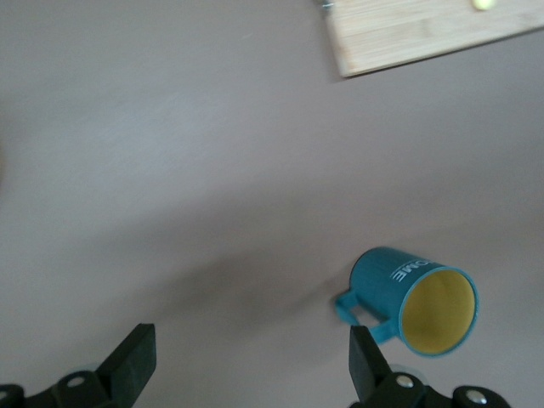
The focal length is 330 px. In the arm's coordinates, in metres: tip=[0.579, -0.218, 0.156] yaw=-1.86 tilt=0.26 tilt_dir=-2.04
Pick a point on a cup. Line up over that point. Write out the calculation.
Cup: pixel (408, 294)
Going straight down, the gripper lands at: (221, 250)
Error right in the image ~ 0.147 m
Error up in the image ~ -0.029 m
Image right, in the arm's axes = (cos(yaw), sin(yaw)) = (cos(-1.86), sin(-1.86)) = (-0.285, -0.958)
Image up, in the arm's axes = (-sin(yaw), cos(yaw)) = (0.958, -0.285)
Move = error right * image right + error up * image up = 0.147 * (-0.285, -0.958) + (-0.029) * (0.958, -0.285) = (-0.070, -0.133) m
Target = tip + move = (0.579, -0.218) + (-0.070, -0.133) = (0.509, -0.351) m
Length of the move = sqrt((-0.070)**2 + (-0.133)**2) = 0.150 m
Lined up already (within 0.02 m)? 0.150 >= 0.02, so no
